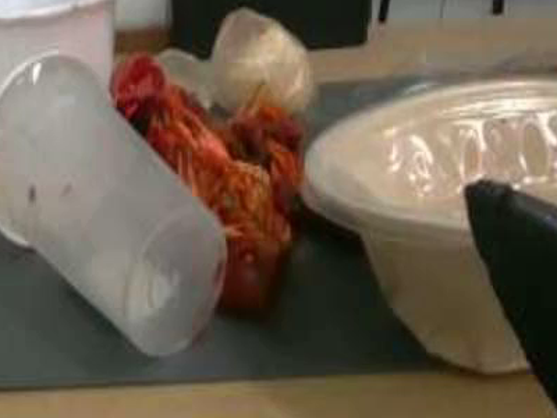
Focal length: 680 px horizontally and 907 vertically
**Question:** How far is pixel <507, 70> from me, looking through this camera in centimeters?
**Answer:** 69.0 cm

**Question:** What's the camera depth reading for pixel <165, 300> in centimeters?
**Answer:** 29.1 cm

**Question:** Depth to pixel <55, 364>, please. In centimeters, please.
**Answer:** 29.2 cm

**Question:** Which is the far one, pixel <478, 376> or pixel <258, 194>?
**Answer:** Pixel <258, 194>

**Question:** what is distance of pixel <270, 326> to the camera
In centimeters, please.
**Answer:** 32.7 cm

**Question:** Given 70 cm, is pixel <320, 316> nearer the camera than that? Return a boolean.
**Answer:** True

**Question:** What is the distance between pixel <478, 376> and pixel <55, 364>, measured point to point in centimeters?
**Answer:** 17.8 cm

